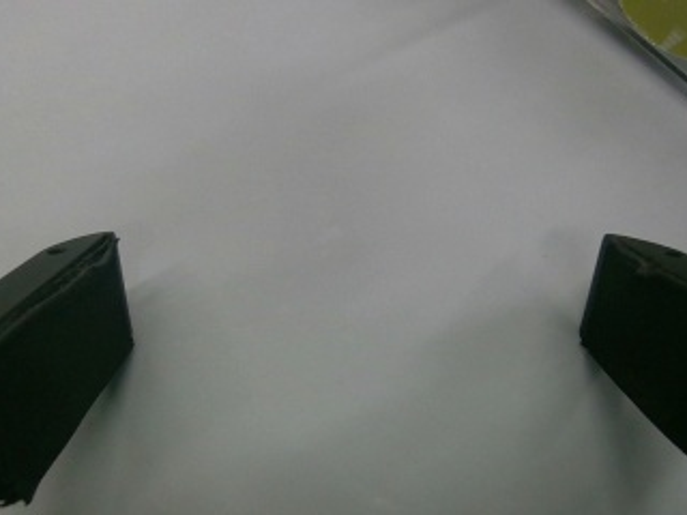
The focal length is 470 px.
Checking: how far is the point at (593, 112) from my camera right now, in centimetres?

12.3 centimetres.

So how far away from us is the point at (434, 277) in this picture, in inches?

4.1 inches or so.

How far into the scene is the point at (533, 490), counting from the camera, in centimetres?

I'd estimate 8.7 centimetres.

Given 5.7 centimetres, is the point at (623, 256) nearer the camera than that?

No.

